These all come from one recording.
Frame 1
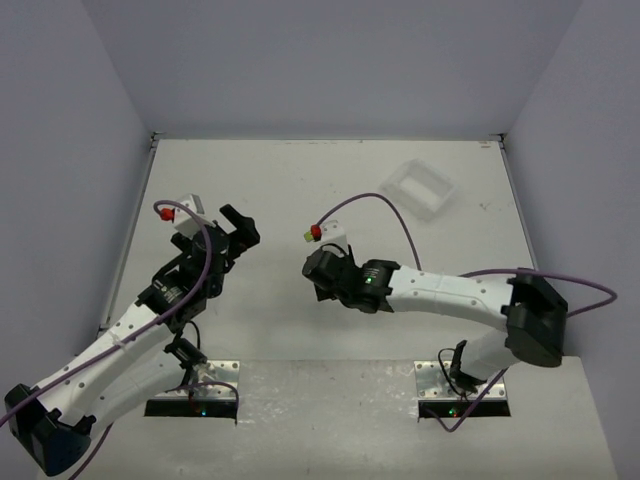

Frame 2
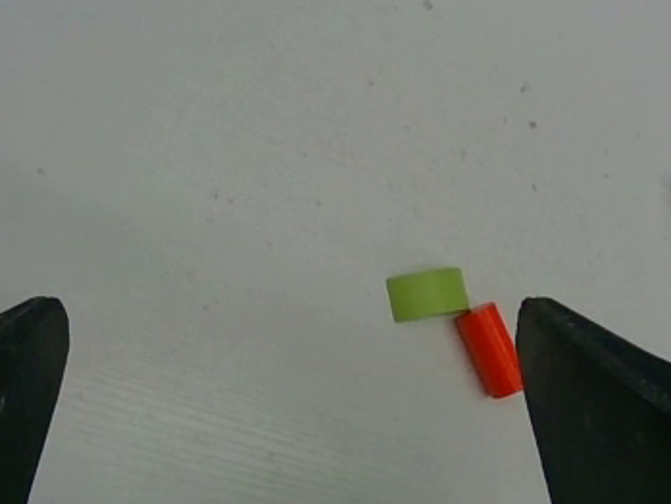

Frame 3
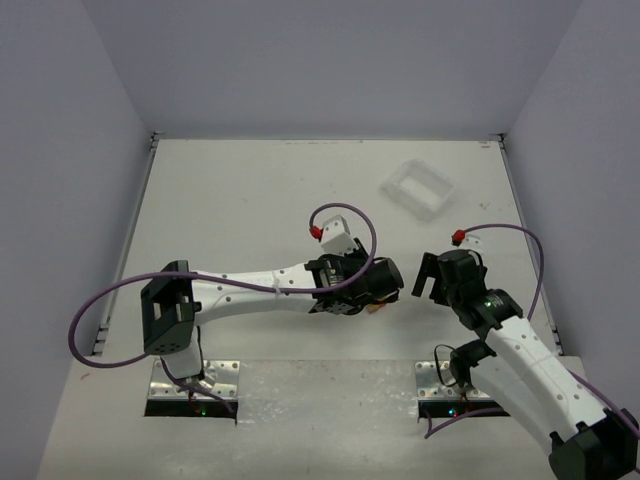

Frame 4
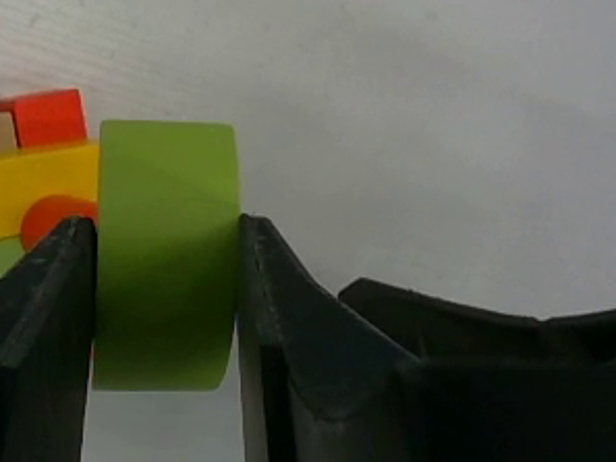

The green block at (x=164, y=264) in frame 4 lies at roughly 14 cm from the camera.
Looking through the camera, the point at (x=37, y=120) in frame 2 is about 35 cm away.
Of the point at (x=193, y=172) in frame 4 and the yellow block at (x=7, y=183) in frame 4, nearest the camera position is the point at (x=193, y=172) in frame 4.
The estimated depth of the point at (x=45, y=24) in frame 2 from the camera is 37 cm.
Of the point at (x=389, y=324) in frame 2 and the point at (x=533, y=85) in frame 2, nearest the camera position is the point at (x=389, y=324) in frame 2.
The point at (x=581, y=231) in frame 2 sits 51 cm from the camera.
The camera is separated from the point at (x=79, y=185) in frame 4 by 26 cm.
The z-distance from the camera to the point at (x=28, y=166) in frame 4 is 25 cm.
